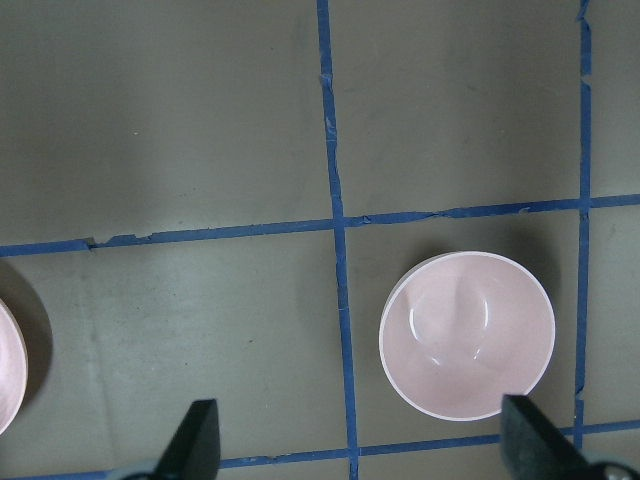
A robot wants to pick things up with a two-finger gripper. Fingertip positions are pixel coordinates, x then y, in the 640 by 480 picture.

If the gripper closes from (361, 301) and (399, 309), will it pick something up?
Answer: Yes

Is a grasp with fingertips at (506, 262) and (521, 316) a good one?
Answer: No

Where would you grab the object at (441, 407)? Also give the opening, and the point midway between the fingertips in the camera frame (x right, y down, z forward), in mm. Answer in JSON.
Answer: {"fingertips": [[491, 308], [537, 269]], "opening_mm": 54, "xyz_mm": [170, 48, 418]}

